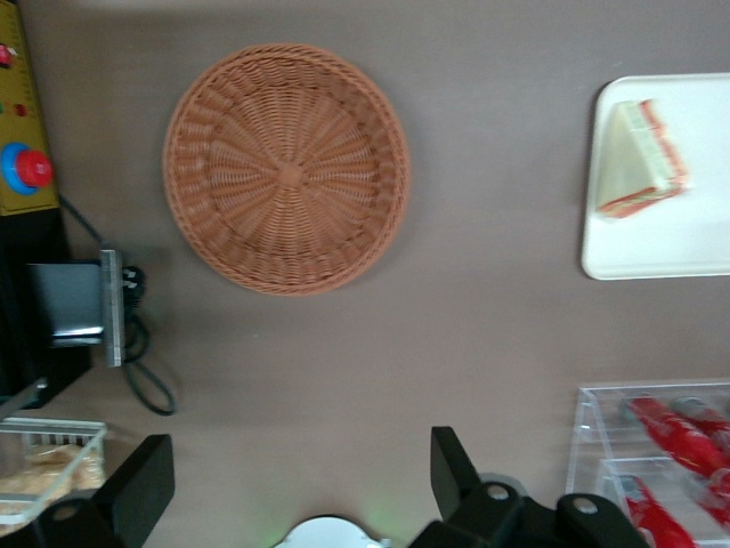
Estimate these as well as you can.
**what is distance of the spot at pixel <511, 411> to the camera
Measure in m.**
roughly 0.682m

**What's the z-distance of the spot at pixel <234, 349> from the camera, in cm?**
roughly 64.1cm

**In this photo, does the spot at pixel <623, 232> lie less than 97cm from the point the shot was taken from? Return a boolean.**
true

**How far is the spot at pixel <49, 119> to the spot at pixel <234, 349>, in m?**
roughly 0.378m

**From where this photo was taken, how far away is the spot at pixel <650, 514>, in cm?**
roughly 59.2cm

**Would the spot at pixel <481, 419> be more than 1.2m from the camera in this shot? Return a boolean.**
false

